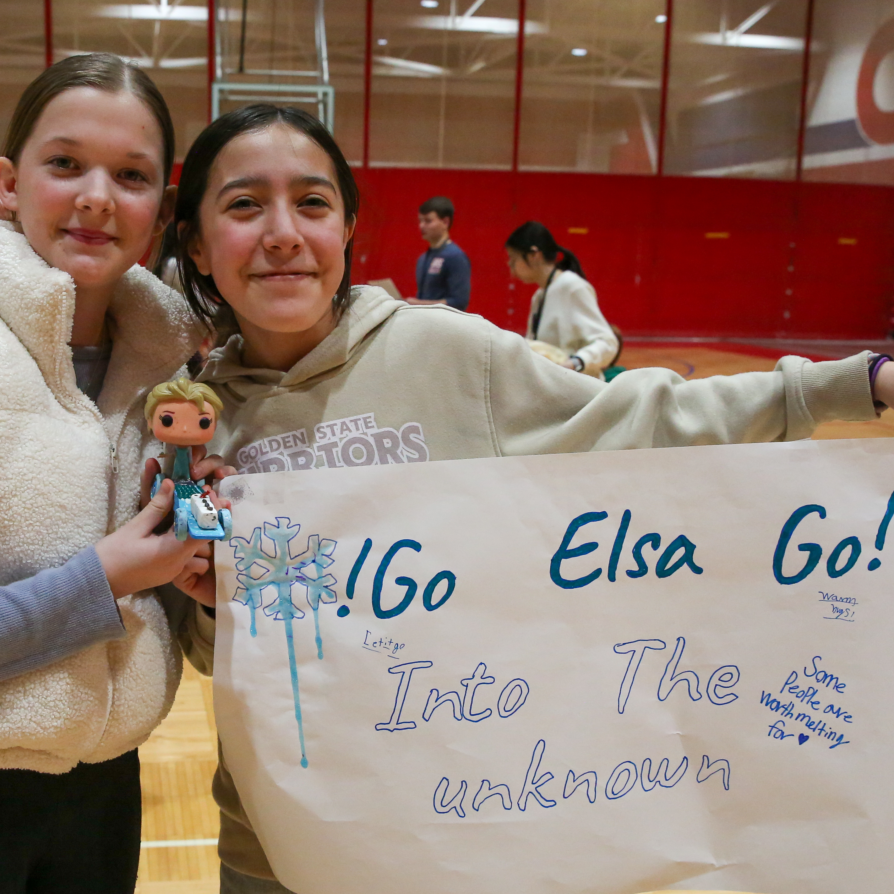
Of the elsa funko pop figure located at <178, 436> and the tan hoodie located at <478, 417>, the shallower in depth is the elsa funko pop figure.
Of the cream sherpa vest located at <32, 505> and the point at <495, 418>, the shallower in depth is the cream sherpa vest located at <32, 505>.
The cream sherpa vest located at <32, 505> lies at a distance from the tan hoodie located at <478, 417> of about 44 centimeters.
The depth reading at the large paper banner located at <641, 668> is 136 centimeters.
